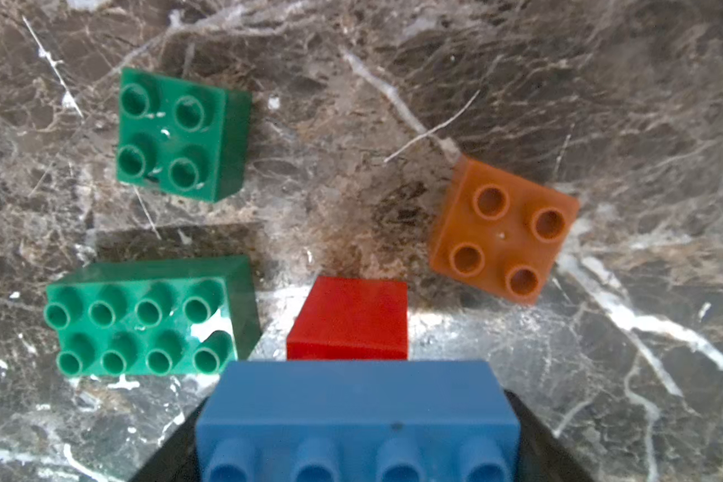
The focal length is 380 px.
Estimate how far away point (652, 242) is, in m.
0.12
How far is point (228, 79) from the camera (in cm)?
12.4
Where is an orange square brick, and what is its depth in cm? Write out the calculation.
Location: (501, 228)
Opposite edges: (442, 210), (558, 256)
Apparent size = √((558 - 442)² + (256 - 210)²) = 125 px
True size ≈ 3.3 cm
Depth = focal length × true size / apparent size = 380 × 3.3 / 125 = 10.0 cm
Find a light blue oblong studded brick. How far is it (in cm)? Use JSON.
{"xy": [357, 446], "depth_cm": 7.4}
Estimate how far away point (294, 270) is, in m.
0.14
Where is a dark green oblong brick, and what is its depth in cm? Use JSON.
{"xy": [150, 316], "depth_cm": 12.1}
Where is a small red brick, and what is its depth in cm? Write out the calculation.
Location: (348, 319)
Opposite edges: (295, 318), (407, 318)
Apparent size = 407 - 295 = 112 px
True size ≈ 3.3 cm
Depth = focal length × true size / apparent size = 380 × 3.3 / 112 = 11.2 cm
